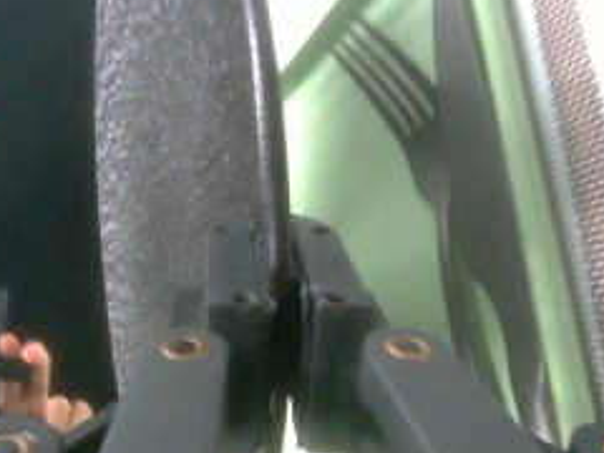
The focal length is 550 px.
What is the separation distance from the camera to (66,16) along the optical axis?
144.8 cm

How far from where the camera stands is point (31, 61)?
4.709 ft

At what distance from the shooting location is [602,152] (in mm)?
128

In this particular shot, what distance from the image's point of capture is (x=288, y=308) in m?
0.089

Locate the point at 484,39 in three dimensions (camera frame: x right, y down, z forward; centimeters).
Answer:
(4.6, -4.8, 14.8)

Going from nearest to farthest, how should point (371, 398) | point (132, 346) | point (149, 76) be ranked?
point (371, 398) < point (149, 76) < point (132, 346)

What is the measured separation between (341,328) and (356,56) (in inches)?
6.14

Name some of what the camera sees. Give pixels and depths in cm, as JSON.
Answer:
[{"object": "plate", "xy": [172, 109], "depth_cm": 17.2}, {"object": "green tray", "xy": [338, 157], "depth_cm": 22.5}, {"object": "dark fork", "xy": [391, 81], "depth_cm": 19.2}]

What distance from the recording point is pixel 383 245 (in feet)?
0.642

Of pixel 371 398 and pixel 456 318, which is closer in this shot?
pixel 371 398

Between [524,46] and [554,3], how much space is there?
0.037 feet

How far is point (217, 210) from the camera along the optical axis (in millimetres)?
147

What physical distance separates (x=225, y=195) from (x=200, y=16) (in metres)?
0.047

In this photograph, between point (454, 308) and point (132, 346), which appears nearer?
point (454, 308)

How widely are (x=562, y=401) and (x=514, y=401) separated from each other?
0.057 ft

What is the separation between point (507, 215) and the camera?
0.140 metres

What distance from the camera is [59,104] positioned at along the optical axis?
1461 millimetres

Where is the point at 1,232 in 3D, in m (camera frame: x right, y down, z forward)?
(-0.823, 0.018, 1.391)
